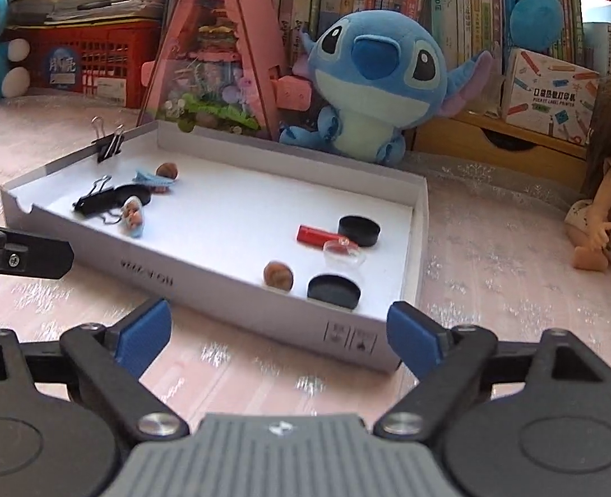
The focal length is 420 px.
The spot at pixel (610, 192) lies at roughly 359 millimetres from the camera.
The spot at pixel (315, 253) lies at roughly 308 millimetres from the camera.
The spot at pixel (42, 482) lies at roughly 40 millimetres from the camera.
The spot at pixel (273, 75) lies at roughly 452 millimetres from the camera.
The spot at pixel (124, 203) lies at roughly 318 millimetres from the camera.
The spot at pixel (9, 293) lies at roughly 212 millimetres from the camera.
